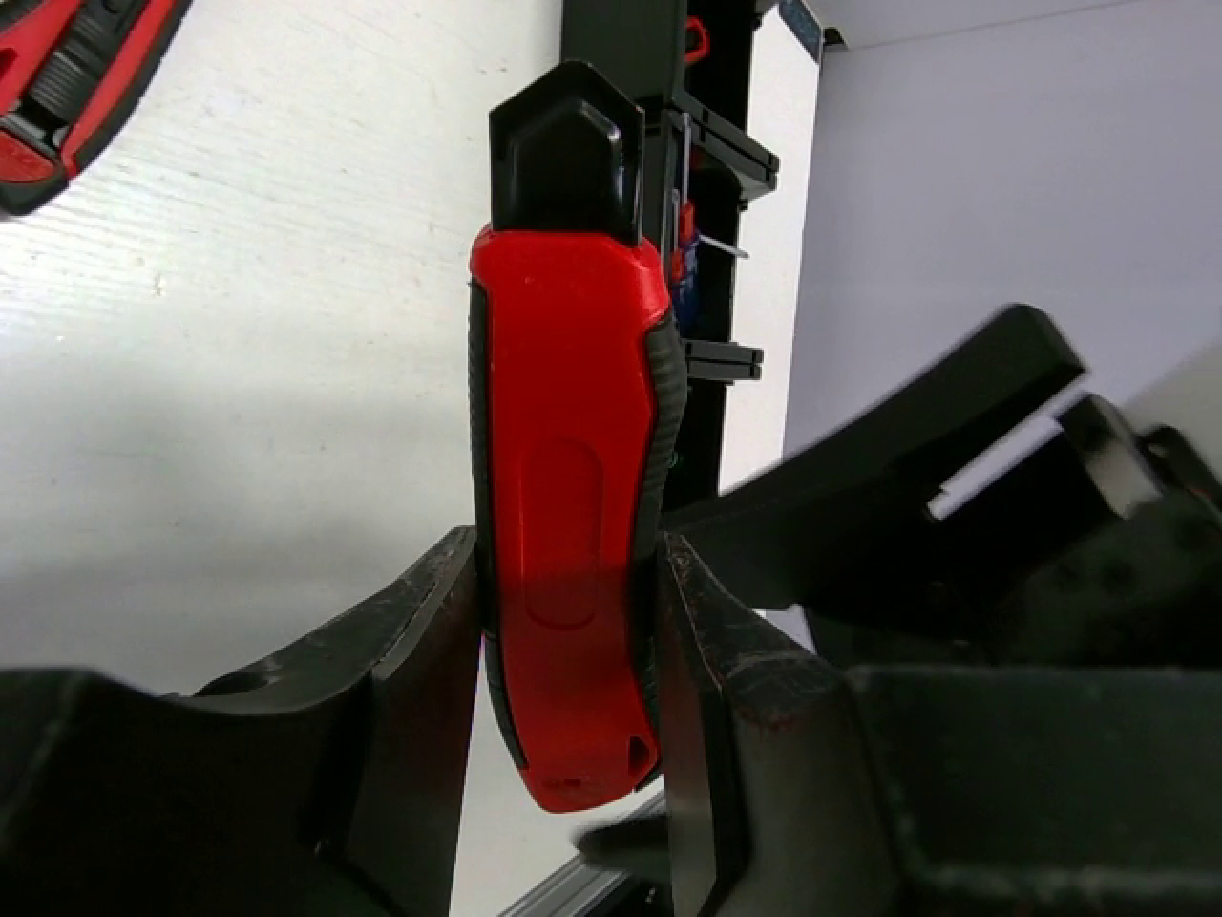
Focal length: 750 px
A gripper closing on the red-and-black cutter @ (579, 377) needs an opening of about 30 mm.
